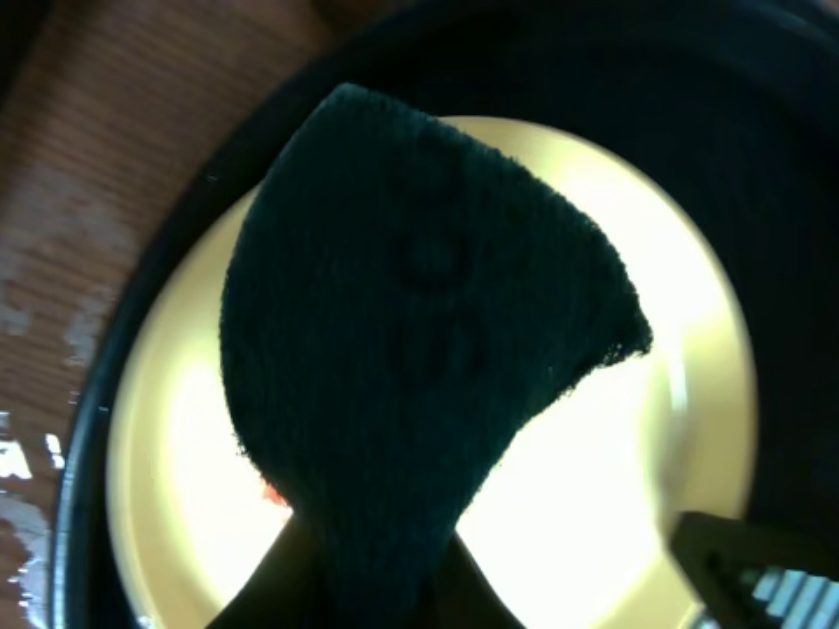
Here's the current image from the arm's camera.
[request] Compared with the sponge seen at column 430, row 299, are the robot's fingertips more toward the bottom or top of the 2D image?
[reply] bottom
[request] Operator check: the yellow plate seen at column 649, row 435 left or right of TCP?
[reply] right
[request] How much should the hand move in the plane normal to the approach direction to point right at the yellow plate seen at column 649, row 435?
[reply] 0.10 meters right and 0.06 meters down
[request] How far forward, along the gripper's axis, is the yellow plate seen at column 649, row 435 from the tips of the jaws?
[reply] roughly 0.09 meters
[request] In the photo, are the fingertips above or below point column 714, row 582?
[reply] above
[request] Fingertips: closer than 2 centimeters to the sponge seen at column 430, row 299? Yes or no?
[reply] no
